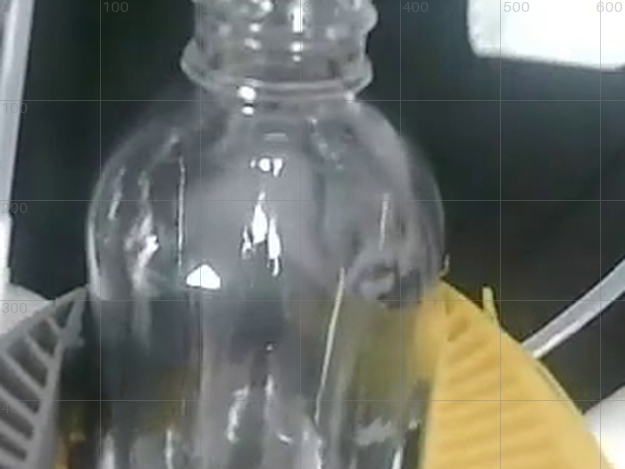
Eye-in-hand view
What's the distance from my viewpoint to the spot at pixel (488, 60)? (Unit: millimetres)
136 mm.
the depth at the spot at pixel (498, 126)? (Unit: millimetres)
141 mm.
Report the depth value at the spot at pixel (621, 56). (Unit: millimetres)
124 mm.
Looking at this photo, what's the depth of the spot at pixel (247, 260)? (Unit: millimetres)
94 mm.
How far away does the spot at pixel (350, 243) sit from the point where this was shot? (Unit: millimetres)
98 mm.
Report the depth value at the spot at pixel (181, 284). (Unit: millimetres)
95 mm.
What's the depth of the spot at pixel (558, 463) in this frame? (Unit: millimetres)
101 mm.
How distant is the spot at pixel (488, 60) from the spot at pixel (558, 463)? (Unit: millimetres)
60 mm.
